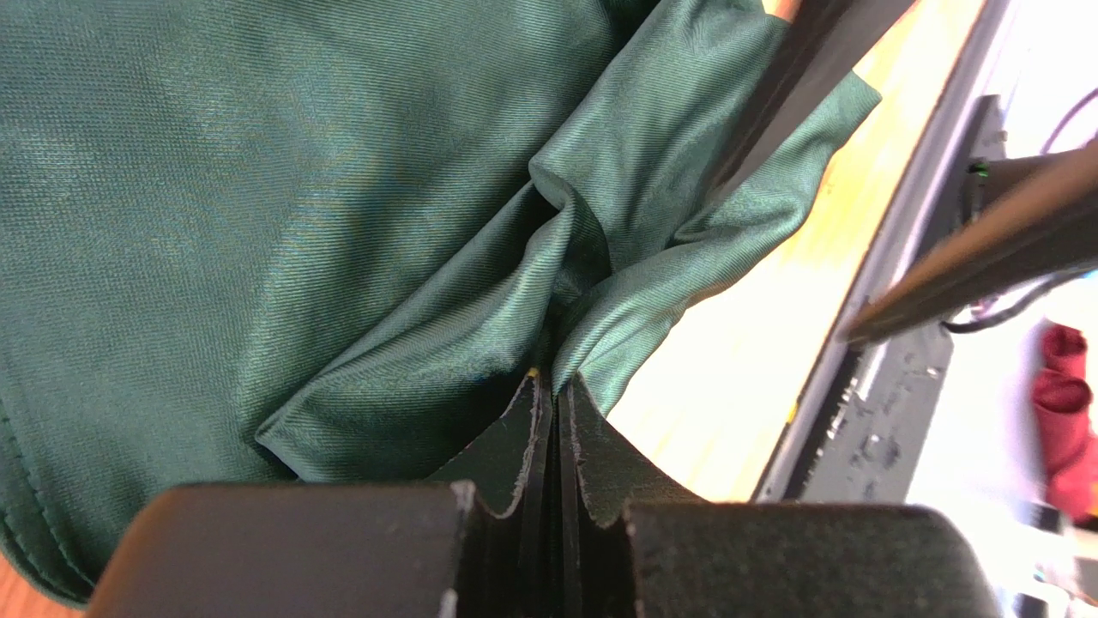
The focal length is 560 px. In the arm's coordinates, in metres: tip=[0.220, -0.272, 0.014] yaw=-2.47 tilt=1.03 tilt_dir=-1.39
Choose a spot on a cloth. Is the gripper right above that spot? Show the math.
Cloth: at (348, 198)
Spot straight below the gripper: (522, 378)
Gap right in the image: about -0.049 m
Gap up in the image: about 0.046 m
Image right, in the arm's axes = (cos(yaw), sin(yaw)) = (cos(-2.47), sin(-2.47)) = (-0.783, -0.622)
Image up, in the arm's axes = (-sin(yaw), cos(yaw)) = (0.622, -0.783)
Move = gap right * image right + gap up * image up = -0.049 * (-0.783, -0.622) + 0.046 * (0.622, -0.783) = (0.067, -0.006) m
Target = tip + move = (0.220, -0.272) + (0.067, -0.006) = (0.287, -0.278) m
Distance to move = sqrt(0.067^2 + (-0.006)^2) = 0.067 m
Lined up (within 0.02 m)? 0.067 >= 0.02, so no
